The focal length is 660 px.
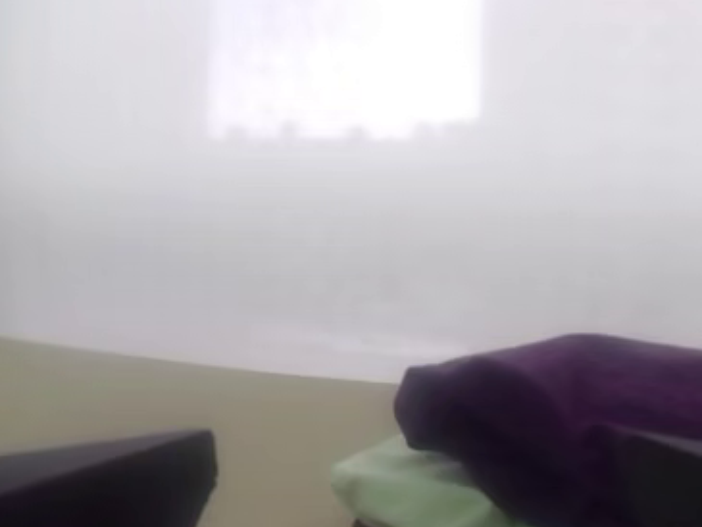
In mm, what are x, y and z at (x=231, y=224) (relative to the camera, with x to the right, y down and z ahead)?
(-131, -43, 717)

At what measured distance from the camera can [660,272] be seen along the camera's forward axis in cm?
61.6

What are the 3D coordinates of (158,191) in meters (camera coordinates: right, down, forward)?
(-0.221, -0.082, 0.733)

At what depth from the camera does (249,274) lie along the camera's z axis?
721mm

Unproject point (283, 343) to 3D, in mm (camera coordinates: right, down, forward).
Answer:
(-75, 87, 723)

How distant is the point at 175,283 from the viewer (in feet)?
2.45

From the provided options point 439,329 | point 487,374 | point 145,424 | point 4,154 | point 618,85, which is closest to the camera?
point 487,374

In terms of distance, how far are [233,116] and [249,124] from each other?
0.02m

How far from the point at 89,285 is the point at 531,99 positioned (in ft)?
1.83

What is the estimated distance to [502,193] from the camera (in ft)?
2.11

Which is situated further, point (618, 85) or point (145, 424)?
point (618, 85)

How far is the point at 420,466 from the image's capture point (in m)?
0.31

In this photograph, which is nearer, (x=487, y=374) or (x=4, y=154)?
(x=487, y=374)

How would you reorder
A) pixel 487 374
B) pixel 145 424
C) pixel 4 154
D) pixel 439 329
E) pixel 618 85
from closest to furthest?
pixel 487 374 < pixel 145 424 < pixel 618 85 < pixel 439 329 < pixel 4 154

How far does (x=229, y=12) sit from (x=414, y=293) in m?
0.36

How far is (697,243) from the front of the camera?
60.2 centimetres

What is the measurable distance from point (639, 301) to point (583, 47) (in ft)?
0.86

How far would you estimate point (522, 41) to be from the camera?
61.4 centimetres

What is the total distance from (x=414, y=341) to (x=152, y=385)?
277 mm

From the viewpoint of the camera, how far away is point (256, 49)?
679 mm

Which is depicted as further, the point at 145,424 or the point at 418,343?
the point at 418,343

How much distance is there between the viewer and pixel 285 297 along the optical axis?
2.345ft

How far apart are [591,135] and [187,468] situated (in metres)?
0.60
